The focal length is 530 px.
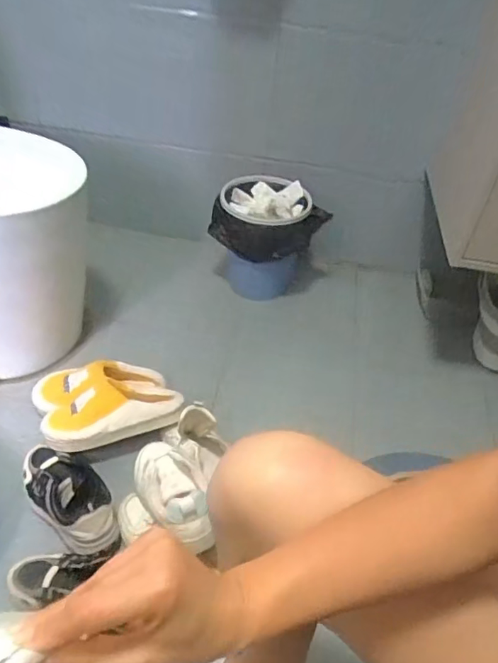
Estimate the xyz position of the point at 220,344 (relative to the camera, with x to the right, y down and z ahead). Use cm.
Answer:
(-6.9, 3.4, 128.6)

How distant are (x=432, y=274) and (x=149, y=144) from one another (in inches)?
29.89

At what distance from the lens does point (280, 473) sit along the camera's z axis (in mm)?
406

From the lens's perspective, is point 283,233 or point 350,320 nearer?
point 283,233

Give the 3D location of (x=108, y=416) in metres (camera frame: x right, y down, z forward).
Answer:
(-0.242, 0.147, 0.895)

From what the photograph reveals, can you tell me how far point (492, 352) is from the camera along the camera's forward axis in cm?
118.0

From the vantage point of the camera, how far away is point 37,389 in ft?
3.284

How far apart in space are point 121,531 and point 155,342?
1.670 feet

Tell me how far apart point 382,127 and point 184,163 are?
19.63 inches

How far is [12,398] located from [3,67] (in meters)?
0.876

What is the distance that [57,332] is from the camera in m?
1.129

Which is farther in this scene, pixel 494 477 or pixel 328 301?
pixel 328 301

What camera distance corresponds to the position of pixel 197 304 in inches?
51.24

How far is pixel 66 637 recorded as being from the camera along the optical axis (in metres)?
0.260

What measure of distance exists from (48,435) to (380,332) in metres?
0.831

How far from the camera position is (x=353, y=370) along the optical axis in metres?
1.279

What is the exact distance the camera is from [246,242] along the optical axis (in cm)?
120.8

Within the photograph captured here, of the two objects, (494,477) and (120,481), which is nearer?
(494,477)

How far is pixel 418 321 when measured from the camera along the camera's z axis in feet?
4.414

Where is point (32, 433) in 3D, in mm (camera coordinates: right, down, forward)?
(-402, 190, 966)

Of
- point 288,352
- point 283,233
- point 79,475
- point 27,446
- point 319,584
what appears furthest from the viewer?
point 288,352

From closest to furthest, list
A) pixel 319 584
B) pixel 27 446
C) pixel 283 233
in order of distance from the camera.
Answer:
1. pixel 319 584
2. pixel 27 446
3. pixel 283 233

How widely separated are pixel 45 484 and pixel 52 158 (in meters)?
0.617
